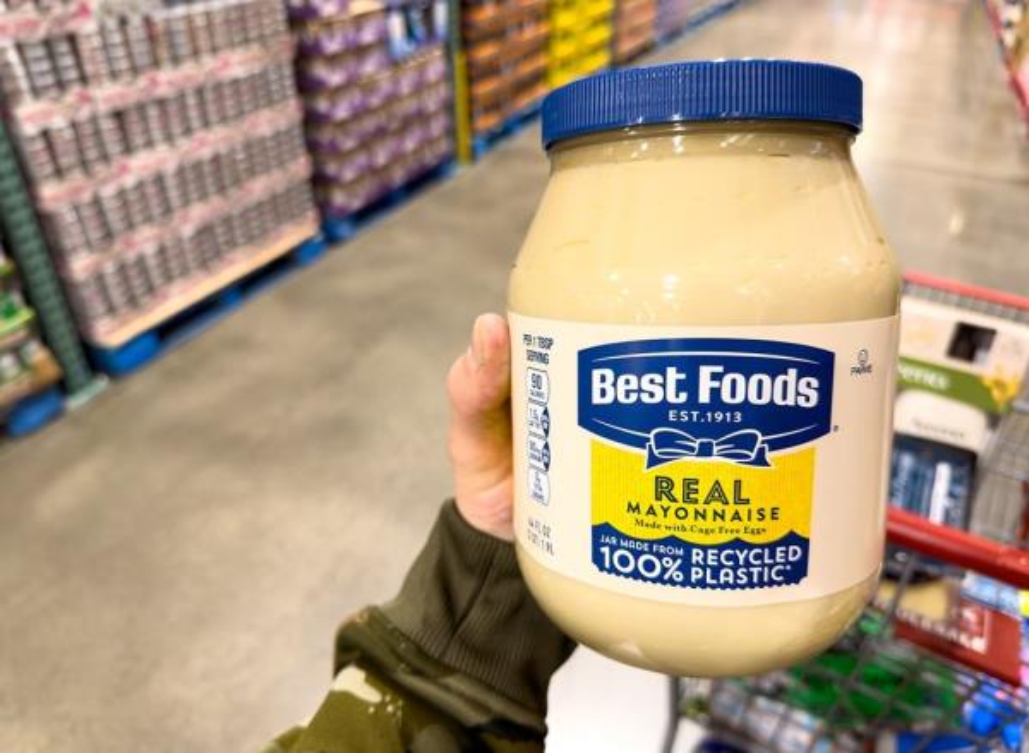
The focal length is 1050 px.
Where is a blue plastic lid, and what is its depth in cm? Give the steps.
Location: (705, 95)
Edge pixels: (544, 105), (860, 88)
Apparent span = sqrt((860 - 544)**2 + (105 - 88)**2) = 316 px
Actual span ~ 10.8 cm
Distance from the camera = focal length * actual span / apparent span = 1050 * 10.8 / 316 = 35.9 cm
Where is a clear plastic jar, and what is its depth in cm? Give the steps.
Location: (705, 369)
Edge pixels: (695, 673), (710, 66)
Apparent span = sqrt((710 - 695)**2 + (673 - 66)**2) = 607 px
Actual span ~ 20.8 cm
Distance from the camera = focal length * actual span / apparent span = 1050 * 20.8 / 607 = 36.0 cm
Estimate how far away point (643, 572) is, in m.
0.364
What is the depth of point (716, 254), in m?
0.346
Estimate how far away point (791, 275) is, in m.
0.344
